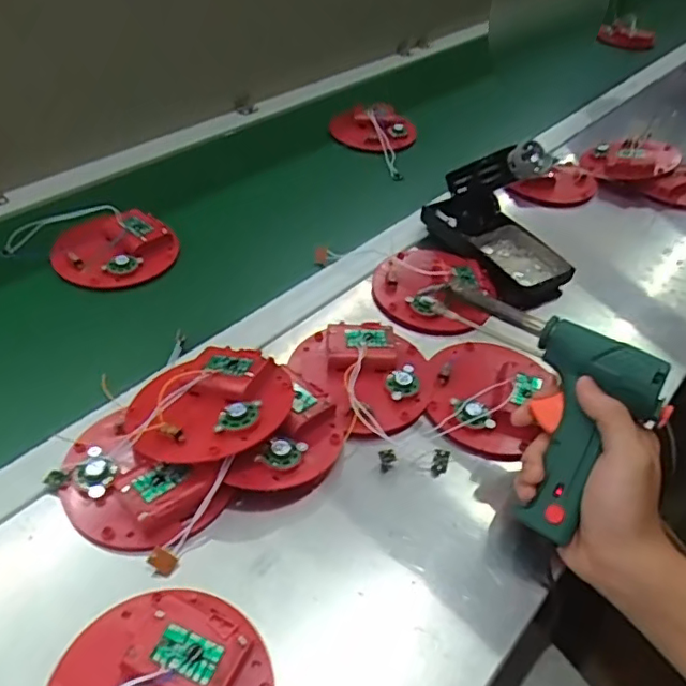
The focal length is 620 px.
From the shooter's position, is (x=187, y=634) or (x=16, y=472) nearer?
(x=187, y=634)

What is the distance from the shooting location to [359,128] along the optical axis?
921 millimetres

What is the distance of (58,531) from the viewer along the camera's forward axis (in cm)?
41.2

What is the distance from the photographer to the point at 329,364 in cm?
52.9

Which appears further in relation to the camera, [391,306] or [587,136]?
[587,136]

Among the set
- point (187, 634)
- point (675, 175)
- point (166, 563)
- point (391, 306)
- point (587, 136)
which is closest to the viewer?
point (187, 634)

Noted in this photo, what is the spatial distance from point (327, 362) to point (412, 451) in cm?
11.2

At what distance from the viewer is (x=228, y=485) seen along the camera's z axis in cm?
42.2

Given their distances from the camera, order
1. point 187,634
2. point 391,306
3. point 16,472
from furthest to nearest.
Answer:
point 391,306 > point 16,472 > point 187,634

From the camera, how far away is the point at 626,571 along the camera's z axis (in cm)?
38.0

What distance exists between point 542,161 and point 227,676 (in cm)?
51.3

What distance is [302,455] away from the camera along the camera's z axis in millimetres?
448

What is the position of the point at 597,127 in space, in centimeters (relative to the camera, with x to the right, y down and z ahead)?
(42.5, -36.1, 103.1)

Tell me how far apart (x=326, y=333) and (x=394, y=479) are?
0.147 m

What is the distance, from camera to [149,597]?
37.5cm

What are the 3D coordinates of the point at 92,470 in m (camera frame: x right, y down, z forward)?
(-0.174, 0.088, 0.430)

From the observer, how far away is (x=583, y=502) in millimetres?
407

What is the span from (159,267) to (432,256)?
0.284m

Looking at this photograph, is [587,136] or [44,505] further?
[587,136]

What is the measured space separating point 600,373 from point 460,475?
12.7cm

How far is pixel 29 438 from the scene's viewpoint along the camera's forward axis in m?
0.969

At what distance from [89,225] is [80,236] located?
0.57 inches

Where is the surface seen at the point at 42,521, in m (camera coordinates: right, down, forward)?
(-0.202, 0.120, 0.416)
